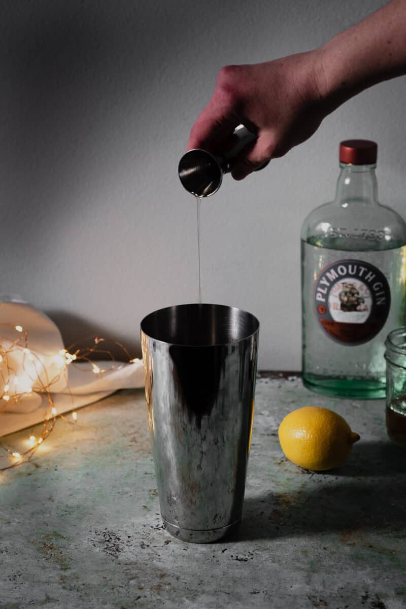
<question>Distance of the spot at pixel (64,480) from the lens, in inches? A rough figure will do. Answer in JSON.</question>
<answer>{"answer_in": 34}</answer>
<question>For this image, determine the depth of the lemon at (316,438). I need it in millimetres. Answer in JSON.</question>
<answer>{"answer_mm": 862}</answer>
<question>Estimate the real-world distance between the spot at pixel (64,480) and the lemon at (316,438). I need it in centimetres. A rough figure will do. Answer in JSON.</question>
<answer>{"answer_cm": 21}</answer>
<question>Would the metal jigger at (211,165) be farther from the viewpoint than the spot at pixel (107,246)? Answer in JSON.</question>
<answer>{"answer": false}</answer>
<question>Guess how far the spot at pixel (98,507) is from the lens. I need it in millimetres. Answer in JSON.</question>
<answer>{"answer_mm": 835}</answer>
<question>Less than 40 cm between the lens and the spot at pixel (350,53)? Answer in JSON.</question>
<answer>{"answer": false}</answer>
